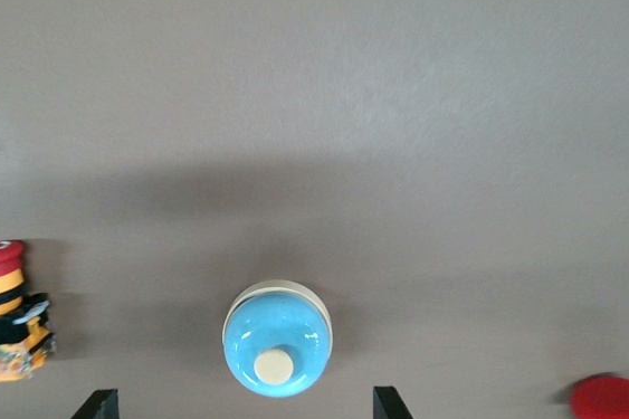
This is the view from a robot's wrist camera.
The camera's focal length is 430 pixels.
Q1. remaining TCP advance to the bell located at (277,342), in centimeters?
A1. 6 cm or so.

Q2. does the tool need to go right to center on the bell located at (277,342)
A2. Yes

